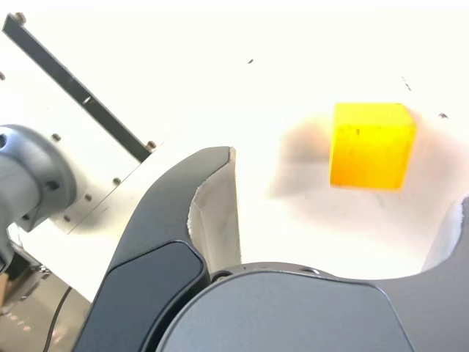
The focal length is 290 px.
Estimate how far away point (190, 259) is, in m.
0.069
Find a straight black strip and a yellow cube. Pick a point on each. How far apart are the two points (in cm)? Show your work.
Straight black strip: pixel (17, 33), depth ≈ 22.7 cm
Yellow cube: pixel (374, 137), depth ≈ 15.2 cm
Gap in the image plane ≈ 26.5 cm
Depth gap = 22.7 - 15.2 = 7.5 cm
Straight-line distance = sqrt(gap in the image plane^2 + depth gap^2) = sqrt(26.5^2 + 7.5^2) = 27.5 cm
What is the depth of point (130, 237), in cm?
7.7
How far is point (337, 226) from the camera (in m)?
0.237
